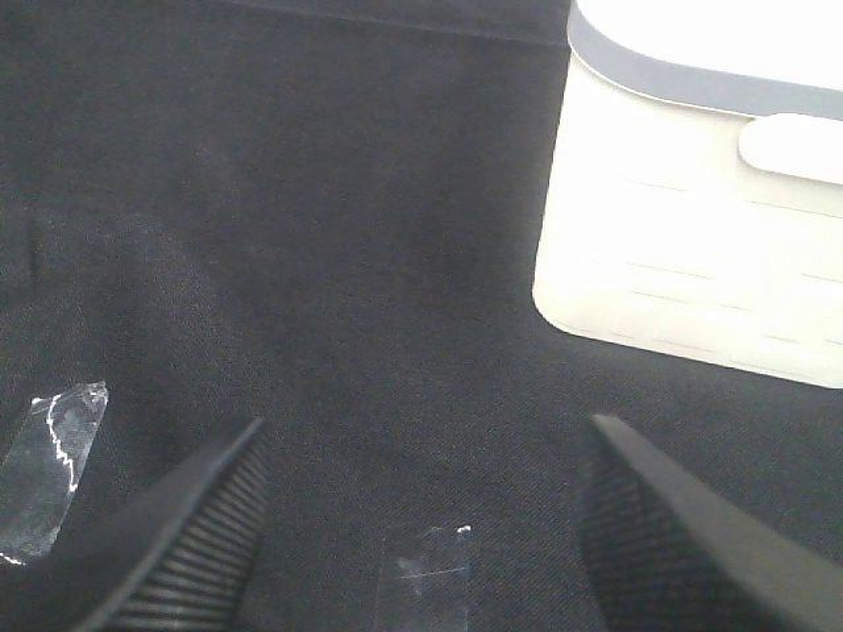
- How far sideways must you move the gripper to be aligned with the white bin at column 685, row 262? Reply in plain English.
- Relative to the jaws, the side-to-side position of the white bin at column 685, row 262 is 14.7 centimetres to the right.
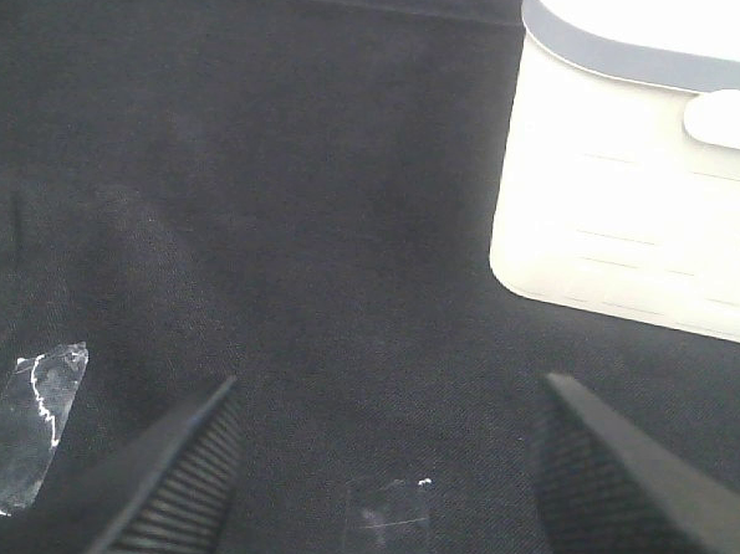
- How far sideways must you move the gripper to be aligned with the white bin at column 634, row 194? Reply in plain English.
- Relative to the jaws, the side-to-side position of the white bin at column 634, row 194 is 13.9 centimetres to the right.
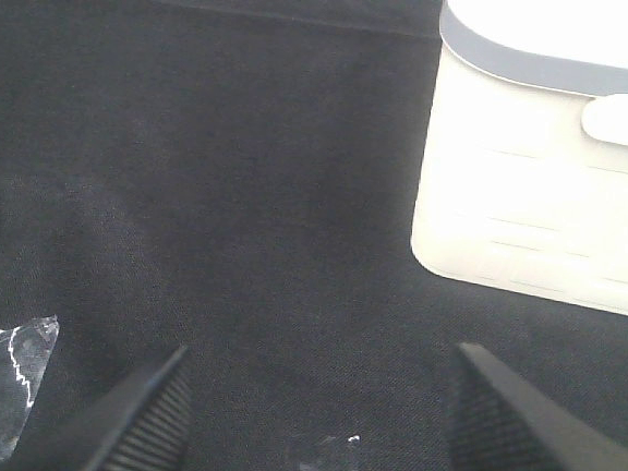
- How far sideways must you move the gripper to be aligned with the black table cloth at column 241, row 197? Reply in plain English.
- Relative to the jaws, the side-to-side position of the black table cloth at column 241, row 197 is 6.0 centimetres to the left.
